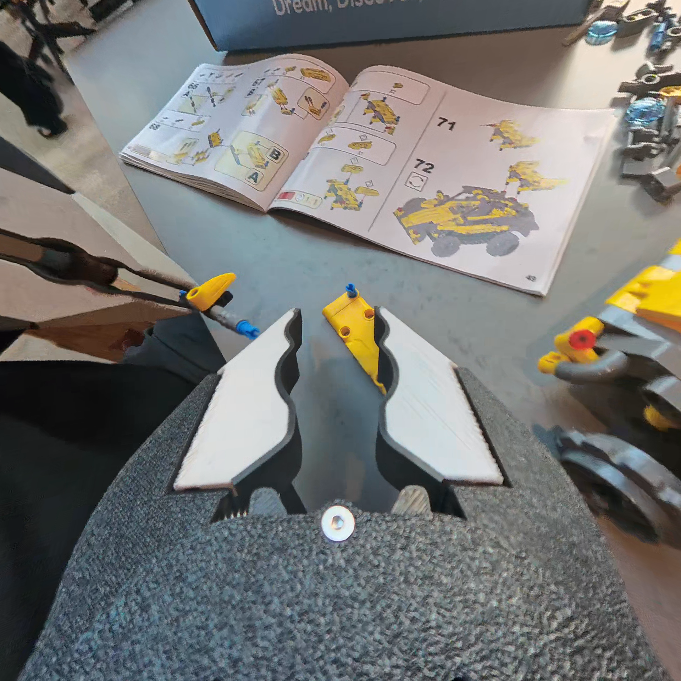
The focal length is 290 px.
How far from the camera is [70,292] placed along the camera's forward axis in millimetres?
128

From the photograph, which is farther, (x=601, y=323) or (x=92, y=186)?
(x=92, y=186)

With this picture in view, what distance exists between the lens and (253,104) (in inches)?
8.83

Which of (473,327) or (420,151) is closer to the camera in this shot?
(473,327)

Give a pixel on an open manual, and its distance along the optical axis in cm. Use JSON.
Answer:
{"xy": [368, 147], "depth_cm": 18.8}

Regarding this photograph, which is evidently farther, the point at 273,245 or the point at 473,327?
the point at 273,245

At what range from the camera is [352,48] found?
248mm

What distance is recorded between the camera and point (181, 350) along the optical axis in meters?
0.294

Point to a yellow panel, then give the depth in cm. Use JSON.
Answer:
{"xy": [355, 331], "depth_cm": 15.3}

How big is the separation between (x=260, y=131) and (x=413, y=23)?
148 millimetres

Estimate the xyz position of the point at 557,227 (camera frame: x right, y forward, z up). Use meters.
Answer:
(0.115, 0.151, 0.060)

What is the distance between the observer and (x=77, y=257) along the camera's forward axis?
16.6 cm

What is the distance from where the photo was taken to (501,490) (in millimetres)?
61

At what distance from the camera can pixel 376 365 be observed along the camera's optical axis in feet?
0.473

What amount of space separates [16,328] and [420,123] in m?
0.247

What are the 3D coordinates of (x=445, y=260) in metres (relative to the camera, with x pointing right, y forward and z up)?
(0.059, 0.161, 0.045)

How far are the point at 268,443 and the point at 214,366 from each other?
9.26 inches

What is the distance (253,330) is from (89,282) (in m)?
0.083

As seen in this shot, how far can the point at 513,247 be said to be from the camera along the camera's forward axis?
15.3 cm
